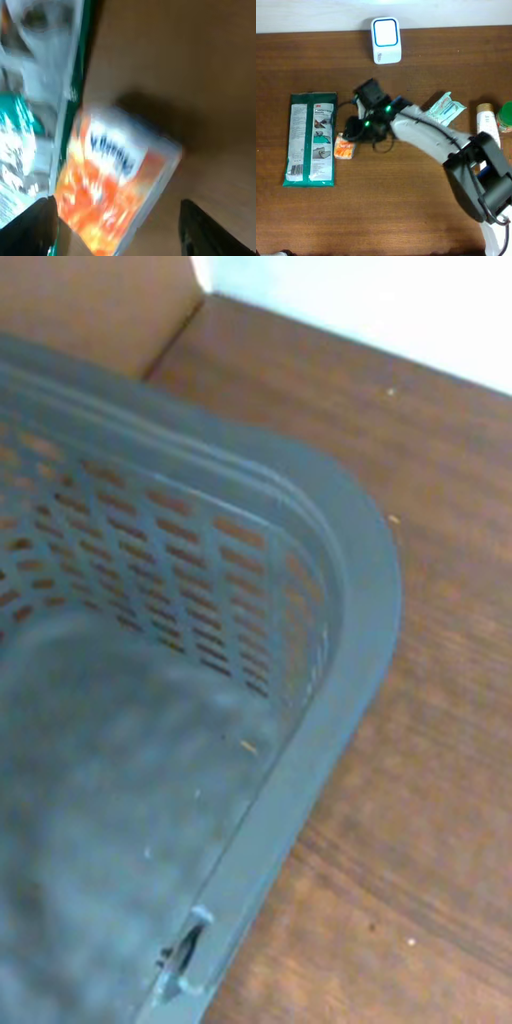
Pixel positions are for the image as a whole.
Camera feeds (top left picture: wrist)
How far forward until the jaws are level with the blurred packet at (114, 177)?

0.9 in

